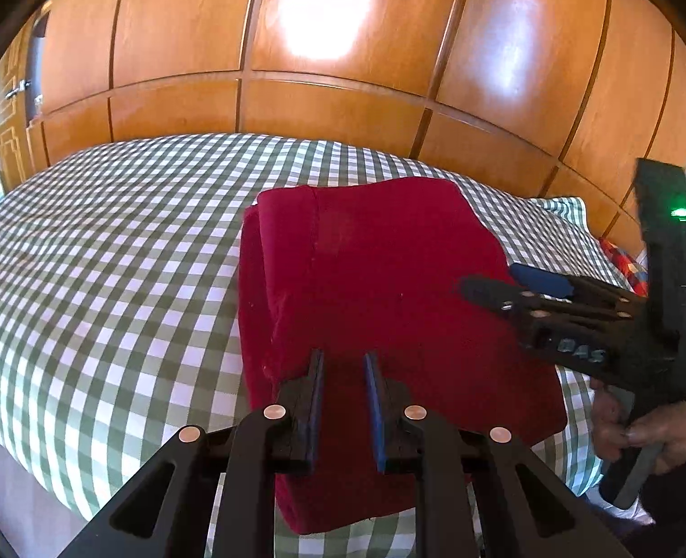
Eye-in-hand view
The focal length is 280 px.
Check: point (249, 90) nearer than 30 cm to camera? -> no
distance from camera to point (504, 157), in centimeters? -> 56.4 cm
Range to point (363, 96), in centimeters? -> 49.4 cm
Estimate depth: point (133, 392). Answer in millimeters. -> 138 mm
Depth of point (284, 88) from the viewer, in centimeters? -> 47.8 cm
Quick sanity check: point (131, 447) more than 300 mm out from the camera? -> no
